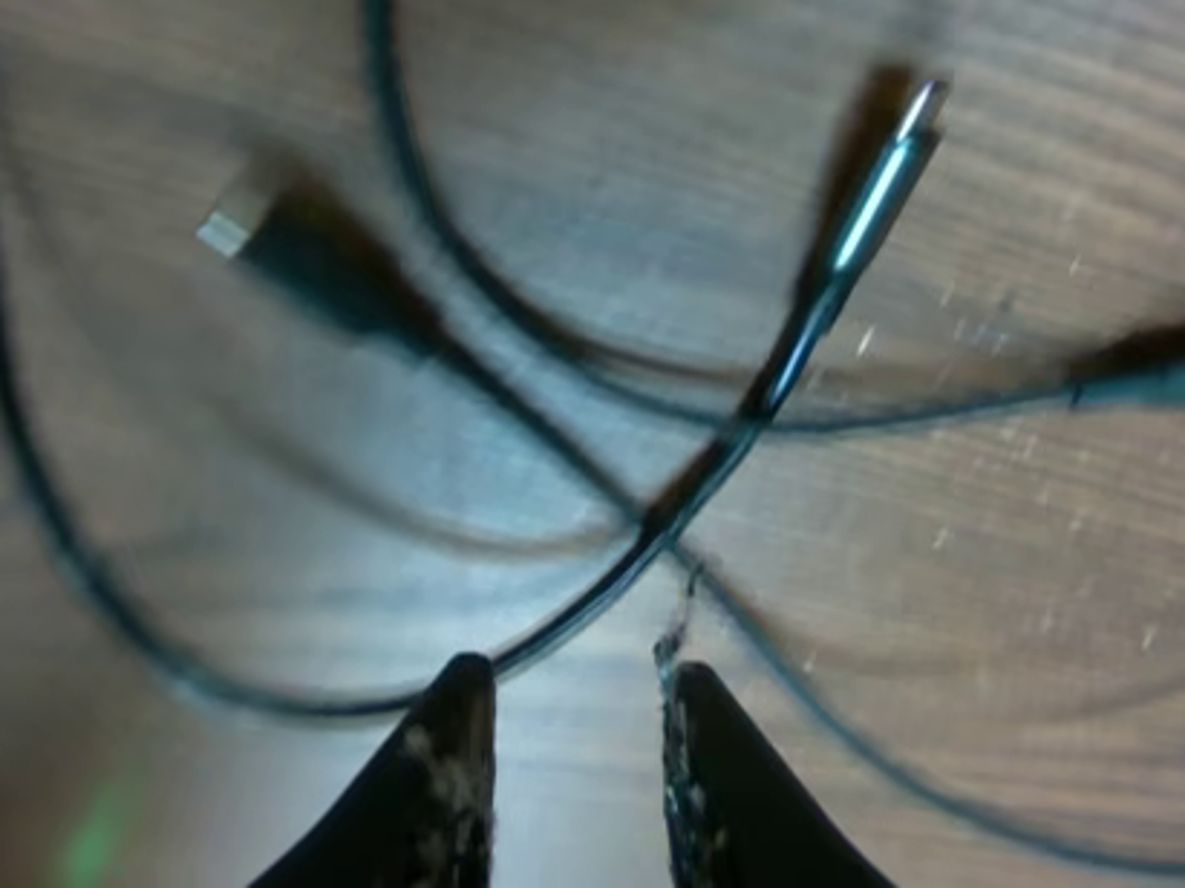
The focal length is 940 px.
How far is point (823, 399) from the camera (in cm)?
16.3
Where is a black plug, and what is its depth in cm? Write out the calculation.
Location: (281, 226)
Edges: (228, 191), (445, 333)
Size in pixels = sqrt((445 - 228)^2 + (333 - 191)^2) = 259 px
Actual size: about 4.1 cm
Distance from the camera = focal length * actual size / size in pixels = 940 * 4.1 / 259 = 14.9 cm
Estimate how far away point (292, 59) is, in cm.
13.5
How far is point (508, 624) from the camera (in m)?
0.197
